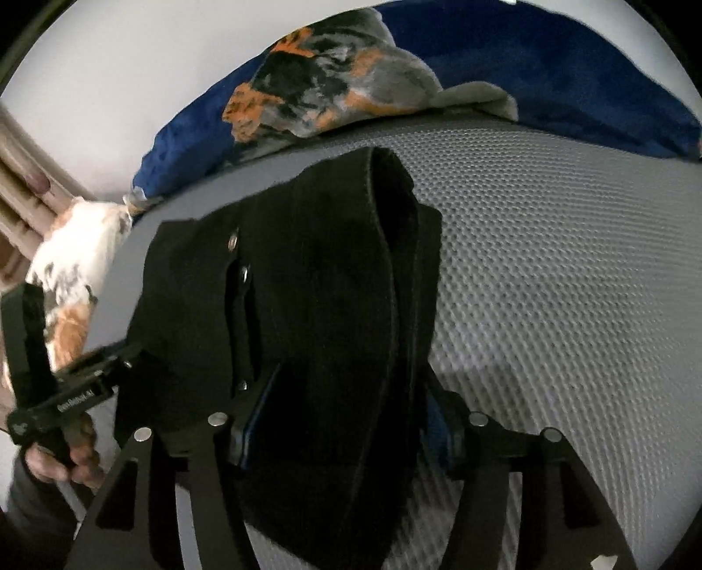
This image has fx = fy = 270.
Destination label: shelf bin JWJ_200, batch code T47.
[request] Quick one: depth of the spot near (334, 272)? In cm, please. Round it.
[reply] 12 centimeters
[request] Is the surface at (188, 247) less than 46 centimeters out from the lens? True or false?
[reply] true
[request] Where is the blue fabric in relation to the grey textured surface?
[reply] Along its far edge
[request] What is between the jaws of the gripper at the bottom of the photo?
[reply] A black cloth garment
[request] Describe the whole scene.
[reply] A black garment with a few metal buttons or snaps lies on a grey textured surface that looks like a mattress. A blue fabric with an orange and grey floral pattern is bunched along the far edge, and a pale floral fabric is at the left. Black gripper jaws reach in from the bottom, and a hand holds another black device at the left.
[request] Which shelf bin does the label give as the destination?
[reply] The label gives shelf bin JWJ_200.
